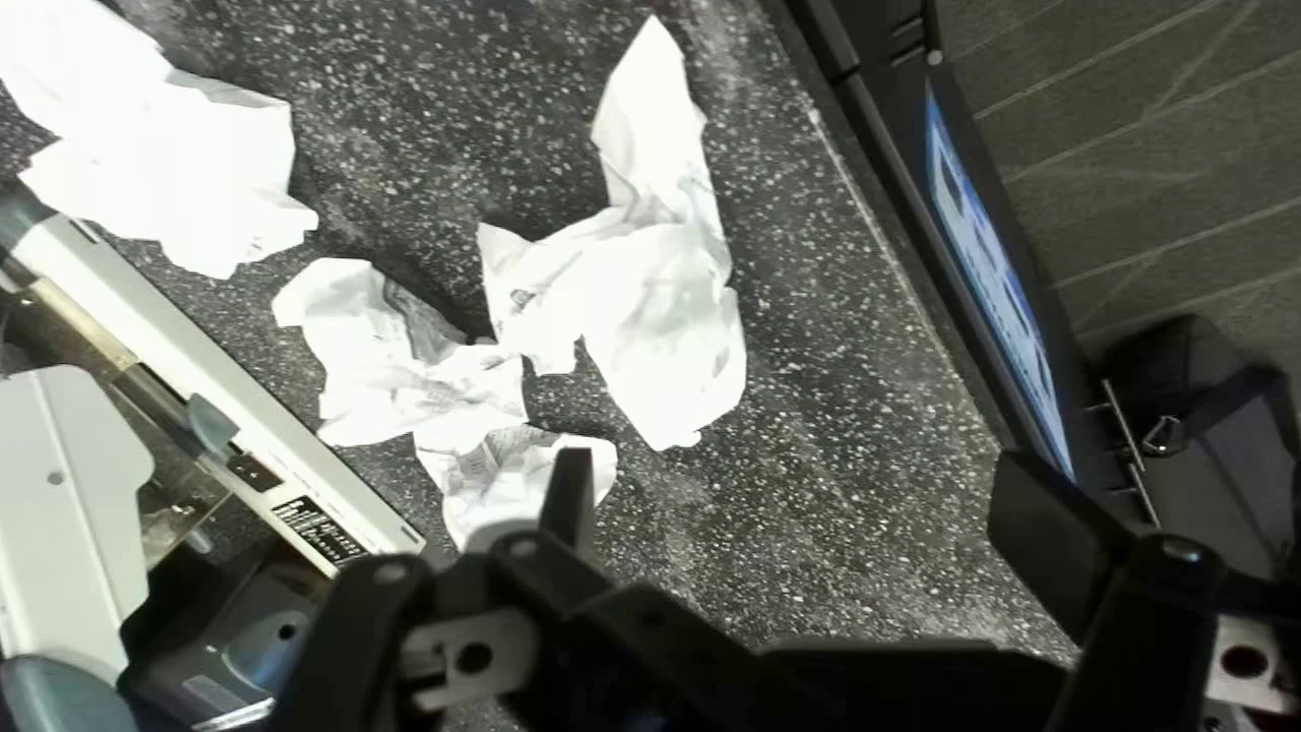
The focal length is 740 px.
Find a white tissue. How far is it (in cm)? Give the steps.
Location: (169, 161)
Edge pixels: (99, 223), (180, 71)
Apparent size = sqrt((180 - 99)^2 + (223 - 71)^2) = 172 px
Actual size: about 6.9 cm
Distance from the camera = focal length * actual size / apparent size = 740 * 6.9 / 172 = 29.7 cm
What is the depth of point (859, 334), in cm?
30.6
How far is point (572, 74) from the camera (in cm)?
27.0
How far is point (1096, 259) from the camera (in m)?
1.122
